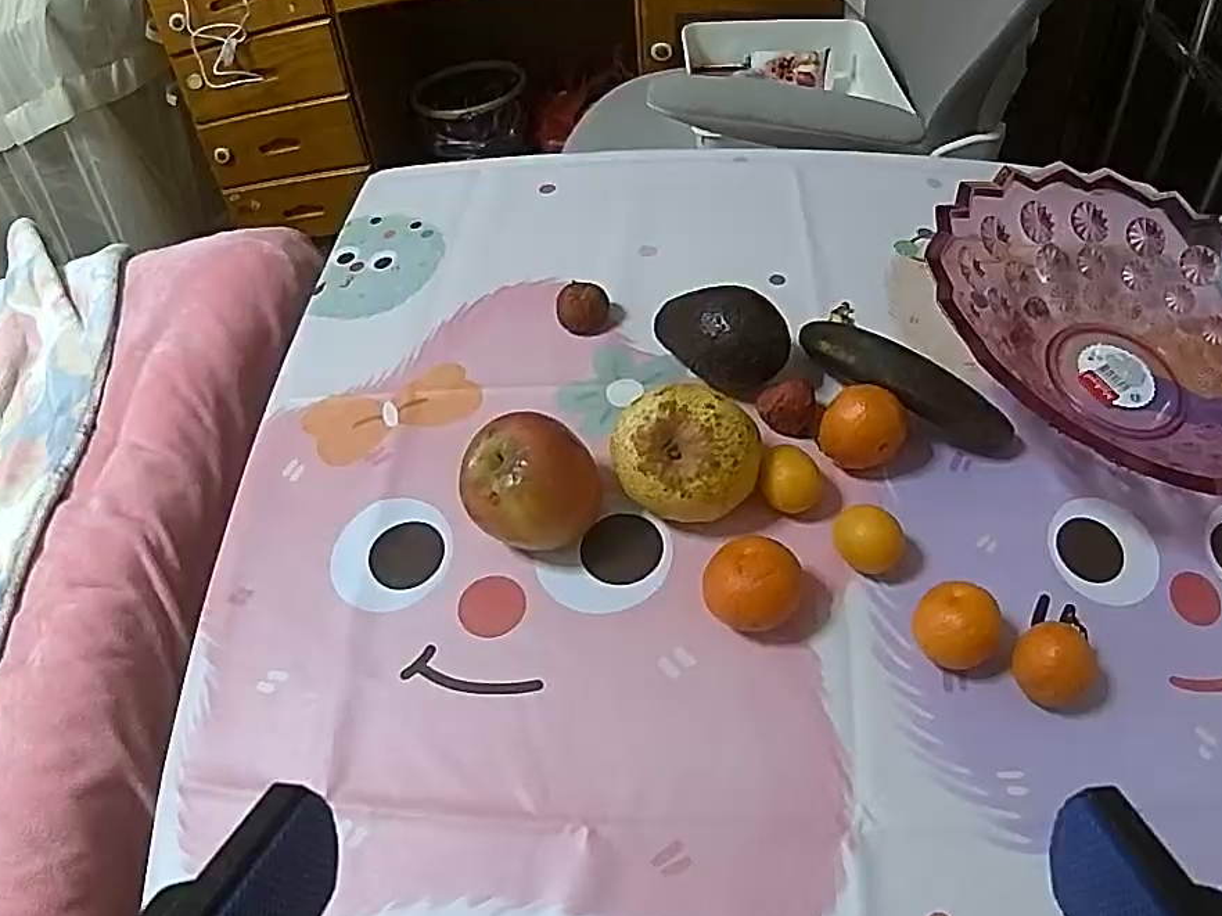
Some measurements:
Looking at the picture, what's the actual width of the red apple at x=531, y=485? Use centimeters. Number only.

7.1

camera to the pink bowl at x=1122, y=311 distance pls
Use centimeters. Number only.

50.9

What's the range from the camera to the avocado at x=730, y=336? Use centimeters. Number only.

44.4

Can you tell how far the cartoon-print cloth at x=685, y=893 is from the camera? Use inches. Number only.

13.3

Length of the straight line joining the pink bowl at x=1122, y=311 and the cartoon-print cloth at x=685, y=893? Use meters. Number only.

0.460

